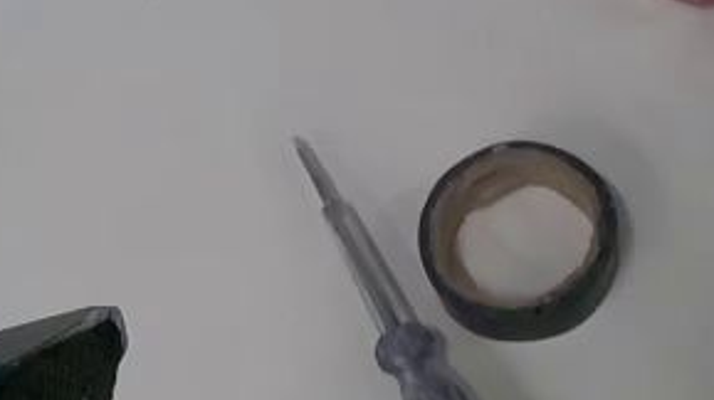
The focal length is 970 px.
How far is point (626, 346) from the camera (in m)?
0.20
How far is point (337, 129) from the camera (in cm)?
24.4
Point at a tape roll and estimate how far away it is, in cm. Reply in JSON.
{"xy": [492, 174], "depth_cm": 21.9}
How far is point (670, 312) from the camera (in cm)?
19.9
